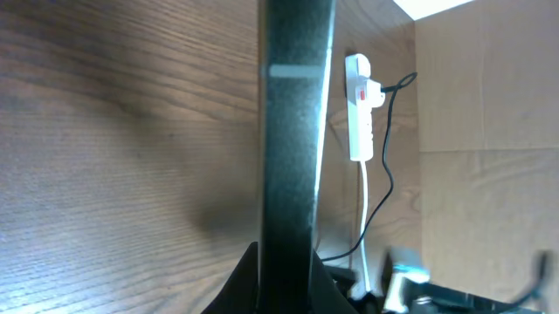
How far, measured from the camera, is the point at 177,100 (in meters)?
0.292

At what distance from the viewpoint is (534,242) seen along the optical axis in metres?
0.704

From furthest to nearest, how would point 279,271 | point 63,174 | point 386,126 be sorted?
point 386,126 → point 63,174 → point 279,271

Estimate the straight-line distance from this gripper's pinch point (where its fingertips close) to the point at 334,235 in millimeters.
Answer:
442

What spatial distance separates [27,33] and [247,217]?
26.9 centimetres

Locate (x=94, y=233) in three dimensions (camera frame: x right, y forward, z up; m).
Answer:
(-0.157, 0.236, -0.064)

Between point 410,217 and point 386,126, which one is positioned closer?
point 386,126

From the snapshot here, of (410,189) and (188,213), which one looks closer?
(188,213)

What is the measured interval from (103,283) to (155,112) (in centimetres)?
15.9

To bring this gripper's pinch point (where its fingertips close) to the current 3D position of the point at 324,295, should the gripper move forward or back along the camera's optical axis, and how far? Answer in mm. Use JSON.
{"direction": "back", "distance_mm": 34}

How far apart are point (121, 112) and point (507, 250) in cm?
93.4

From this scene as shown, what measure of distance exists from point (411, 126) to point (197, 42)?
70.4 cm

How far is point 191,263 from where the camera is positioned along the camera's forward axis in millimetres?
302

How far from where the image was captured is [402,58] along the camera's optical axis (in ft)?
2.579

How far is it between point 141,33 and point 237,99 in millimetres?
124

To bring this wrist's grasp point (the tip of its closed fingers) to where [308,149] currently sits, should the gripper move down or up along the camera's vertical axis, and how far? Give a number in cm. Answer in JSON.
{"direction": "up", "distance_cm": 3.5}

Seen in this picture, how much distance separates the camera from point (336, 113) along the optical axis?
1.720 ft

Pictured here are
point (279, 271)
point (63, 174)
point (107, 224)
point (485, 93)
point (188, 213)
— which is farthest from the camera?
point (485, 93)

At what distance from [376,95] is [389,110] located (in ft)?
0.696

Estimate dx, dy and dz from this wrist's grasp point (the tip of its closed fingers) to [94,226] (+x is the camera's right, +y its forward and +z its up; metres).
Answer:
(-0.156, 0.141, -0.024)

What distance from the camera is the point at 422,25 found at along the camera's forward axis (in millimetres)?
858

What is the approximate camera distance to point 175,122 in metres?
0.290

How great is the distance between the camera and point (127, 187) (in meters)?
0.256

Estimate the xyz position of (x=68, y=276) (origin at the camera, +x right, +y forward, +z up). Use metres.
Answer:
(-0.169, 0.222, -0.094)

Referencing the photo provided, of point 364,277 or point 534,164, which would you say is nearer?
point 364,277

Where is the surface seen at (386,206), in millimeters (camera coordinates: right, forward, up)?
(253, 686, -118)

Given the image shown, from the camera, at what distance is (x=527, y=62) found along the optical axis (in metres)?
0.694
